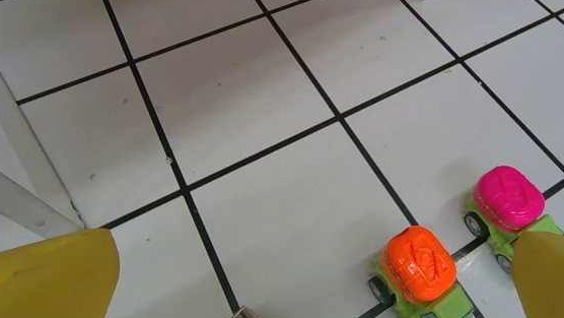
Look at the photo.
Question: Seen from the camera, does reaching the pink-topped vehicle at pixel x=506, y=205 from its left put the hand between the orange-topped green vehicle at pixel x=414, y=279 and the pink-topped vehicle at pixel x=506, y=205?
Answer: yes

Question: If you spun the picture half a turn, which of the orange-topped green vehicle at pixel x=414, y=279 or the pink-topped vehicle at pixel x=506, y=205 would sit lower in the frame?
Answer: the pink-topped vehicle

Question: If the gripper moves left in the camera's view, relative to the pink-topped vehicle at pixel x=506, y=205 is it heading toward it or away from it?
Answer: away from it

